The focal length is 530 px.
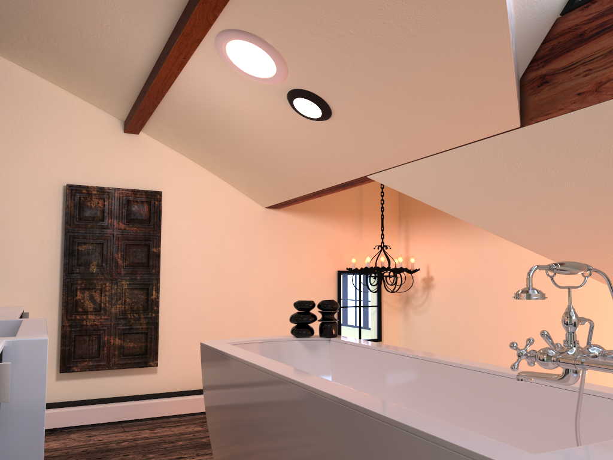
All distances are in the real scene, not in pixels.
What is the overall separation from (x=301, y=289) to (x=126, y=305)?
1.42 m

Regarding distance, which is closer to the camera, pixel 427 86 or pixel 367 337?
pixel 427 86

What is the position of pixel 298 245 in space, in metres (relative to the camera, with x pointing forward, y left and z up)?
(4.46, 0.07, 0.04)

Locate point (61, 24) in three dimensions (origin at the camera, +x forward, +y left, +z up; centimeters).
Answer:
(285, 132, 122)

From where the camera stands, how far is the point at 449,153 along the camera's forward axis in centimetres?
240

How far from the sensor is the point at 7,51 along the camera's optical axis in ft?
11.4

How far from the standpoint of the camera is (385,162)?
108 inches

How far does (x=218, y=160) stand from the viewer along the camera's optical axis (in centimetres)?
385

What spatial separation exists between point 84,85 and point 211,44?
149cm

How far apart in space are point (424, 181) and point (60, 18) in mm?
2075

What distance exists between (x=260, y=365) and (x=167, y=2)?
1591 millimetres

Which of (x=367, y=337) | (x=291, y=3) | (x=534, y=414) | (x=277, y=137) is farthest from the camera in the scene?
(x=367, y=337)

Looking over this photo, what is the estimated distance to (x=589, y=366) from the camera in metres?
1.10

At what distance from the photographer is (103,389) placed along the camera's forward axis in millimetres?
3737

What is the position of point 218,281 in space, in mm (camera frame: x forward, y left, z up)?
(4128, 683, -238)

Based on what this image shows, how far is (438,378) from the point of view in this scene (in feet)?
6.95

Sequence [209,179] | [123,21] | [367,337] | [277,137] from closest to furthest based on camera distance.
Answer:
[123,21]
[277,137]
[209,179]
[367,337]

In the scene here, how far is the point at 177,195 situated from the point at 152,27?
1.65 meters

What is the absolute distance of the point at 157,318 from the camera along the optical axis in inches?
152

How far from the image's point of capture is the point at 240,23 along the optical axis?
87.9 inches

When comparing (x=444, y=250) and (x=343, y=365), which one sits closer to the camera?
(x=343, y=365)

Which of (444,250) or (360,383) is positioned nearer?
(360,383)

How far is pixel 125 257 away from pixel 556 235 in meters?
2.81
